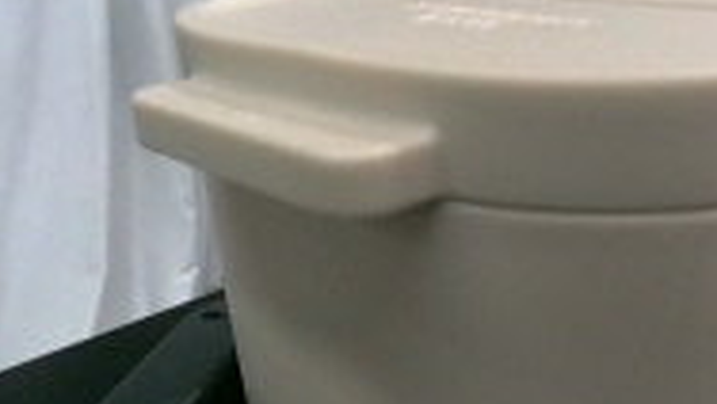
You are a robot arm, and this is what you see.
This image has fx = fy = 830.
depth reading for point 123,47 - 1.73 m
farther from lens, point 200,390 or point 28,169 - Point 28,169
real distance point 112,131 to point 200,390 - 1.72 m
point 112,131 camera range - 1.73 m
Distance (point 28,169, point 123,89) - 0.23 m
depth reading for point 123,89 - 1.75 m
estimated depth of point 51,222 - 1.72 m
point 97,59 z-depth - 1.70 m
